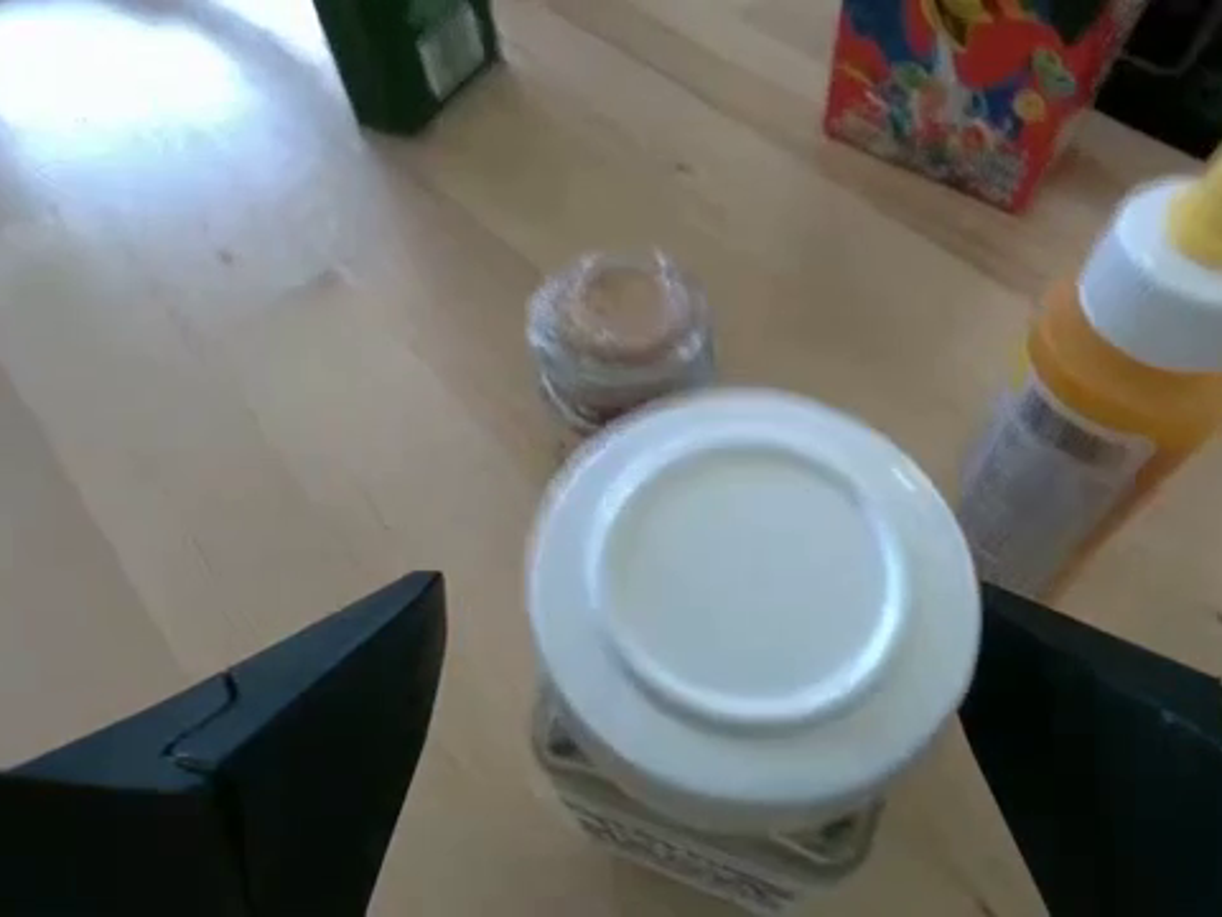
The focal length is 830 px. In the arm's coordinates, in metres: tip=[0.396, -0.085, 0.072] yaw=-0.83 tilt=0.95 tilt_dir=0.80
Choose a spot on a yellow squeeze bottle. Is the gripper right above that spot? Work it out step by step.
Yellow squeeze bottle: pixel (1167, 360)
Where the gripper would land: (689, 610)
Gap right in the picture ≈ 0.073 m
Gap up in the picture ≈ 0.035 m
Picture right, in the arm's axes = (cos(yaw), sin(yaw)) = (cos(-0.83), sin(-0.83)) = (0.675, -0.738)
Picture up, in the arm's axes = (-sin(yaw), cos(yaw)) = (0.738, 0.675)
Move = gap right · picture right + gap up · picture up = 0.073 · (0.675, -0.738) + 0.035 · (0.738, 0.675) = (0.075, -0.030) m
New position = tip + move = (0.396, -0.085) + (0.075, -0.030) = (0.471, -0.115) m
Distance to move = √(0.075² + (-0.030)²) = 0.081 m
Lined up (within 0.02 m)? 0.081 ≥ 0.02, so no
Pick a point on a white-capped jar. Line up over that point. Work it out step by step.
White-capped jar: pixel (757, 592)
Where the gripper would land: (689, 610)
Gap right in the picture ≈ 0.006 m
Gap up in the picture ≈ -0.011 m, ignoring height (the point only appears above the landing spot because of the viewpoint)
Picture right, in the arm's axes = (cos(yaw), sin(yaw)) = (cos(-0.83), sin(-0.83)) = (0.675, -0.738)
Picture up, in the arm's axes = (-sin(yaw), cos(yaw)) = (0.738, 0.675)
Move = gap right · picture right + gap up · picture up = 0.006 · (0.675, -0.738) + (-0.011) · (0.738, 0.675) = (-0.004, -0.012) m
New position = tip + move = (0.396, -0.085) + (-0.004, -0.012) = (0.392, -0.097) m
Distance to move = √((-0.004)² + (-0.012)²) = 0.013 m
Lined up before the move (within 0.02 m)? 0.013 < 0.02, so yes
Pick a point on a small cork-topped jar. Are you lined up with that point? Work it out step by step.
Small cork-topped jar: pixel (612, 327)
Where the gripper would land: (689, 610)
Gap right in the picture ≈ -0.012 m
Gap up in the picture ≈ 0.071 m
Picture right, in the arm's axes = (cos(yaw), sin(yaw)) = (cos(-0.83), sin(-0.83)) = (0.675, -0.738)
Picture up, in the arm's axes = (-sin(yaw), cos(yaw)) = (0.738, 0.675)
Move = gap right · picture right + gap up · picture up = -0.012 · (0.675, -0.738) + 0.071 · (0.738, 0.675) = (0.044, 0.057) m
New position = tip + move = (0.396, -0.085) + (0.044, 0.057) = (0.440, -0.028) m
Distance to move = √(0.044² + 0.057²) = 0.072 m
Lined up (within 0.02 m)? 0.072 ≥ 0.02, so no
